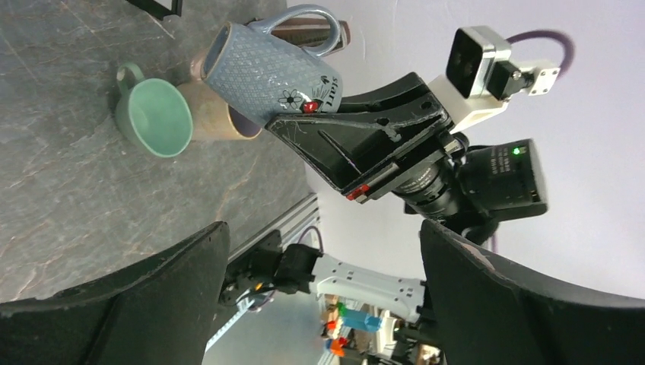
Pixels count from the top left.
Query: Does the width of the teal-green mug at <153, 112> exceed 5 inches?
Result: No
Query: From where this photo was taken, how far away is the grey-blue cup at <269, 76> (inches)? Use a full sentence.
Result: The camera sees the grey-blue cup at <269, 76> at a depth of 8.6 inches.
